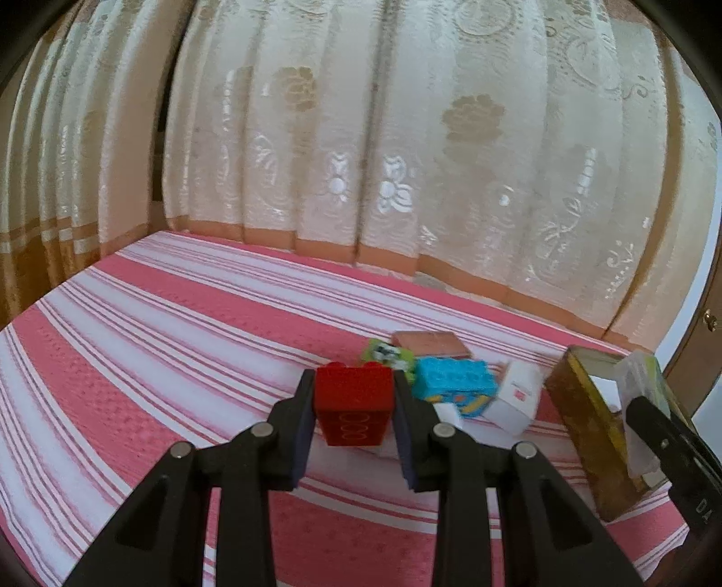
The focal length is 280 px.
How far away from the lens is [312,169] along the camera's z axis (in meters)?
0.346

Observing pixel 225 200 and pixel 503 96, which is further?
pixel 225 200

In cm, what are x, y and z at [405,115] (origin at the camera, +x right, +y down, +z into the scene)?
(6.5, -23.8, 27.6)

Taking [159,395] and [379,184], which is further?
[379,184]

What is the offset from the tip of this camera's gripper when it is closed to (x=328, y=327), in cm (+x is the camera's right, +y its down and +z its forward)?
(-2.5, -1.6, 14.9)

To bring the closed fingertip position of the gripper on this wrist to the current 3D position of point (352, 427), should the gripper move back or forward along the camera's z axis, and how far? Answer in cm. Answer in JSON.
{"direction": "back", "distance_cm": 2.0}

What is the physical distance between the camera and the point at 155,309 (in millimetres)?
240

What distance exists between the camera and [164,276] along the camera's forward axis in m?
0.300

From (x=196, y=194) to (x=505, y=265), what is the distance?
0.516 meters

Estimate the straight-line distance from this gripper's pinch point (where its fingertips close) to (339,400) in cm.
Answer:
3.1

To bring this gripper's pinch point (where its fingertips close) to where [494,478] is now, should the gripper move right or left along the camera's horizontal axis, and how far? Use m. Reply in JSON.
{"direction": "right", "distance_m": 0.041}

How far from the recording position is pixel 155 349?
19.7cm

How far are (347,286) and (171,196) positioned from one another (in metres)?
0.385

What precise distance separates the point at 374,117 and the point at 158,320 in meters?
0.347

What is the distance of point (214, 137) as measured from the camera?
1.081 feet

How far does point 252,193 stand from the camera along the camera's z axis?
383 millimetres

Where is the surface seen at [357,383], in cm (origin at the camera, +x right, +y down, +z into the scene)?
(0.1, 2.9, 10.3)

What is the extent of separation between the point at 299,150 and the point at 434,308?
0.952 feet

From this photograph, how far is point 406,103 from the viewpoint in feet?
0.876

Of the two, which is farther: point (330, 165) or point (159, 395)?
point (330, 165)

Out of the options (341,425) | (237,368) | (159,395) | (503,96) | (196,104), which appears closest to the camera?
(341,425)

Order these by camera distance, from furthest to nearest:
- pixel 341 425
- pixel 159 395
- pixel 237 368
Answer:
1. pixel 237 368
2. pixel 159 395
3. pixel 341 425

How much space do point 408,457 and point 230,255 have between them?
39.0 centimetres

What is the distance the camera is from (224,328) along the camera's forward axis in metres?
0.243

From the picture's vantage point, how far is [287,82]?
0.290m

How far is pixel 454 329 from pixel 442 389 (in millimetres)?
156

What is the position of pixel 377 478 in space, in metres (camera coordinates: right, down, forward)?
(0.015, 0.106, 0.149)
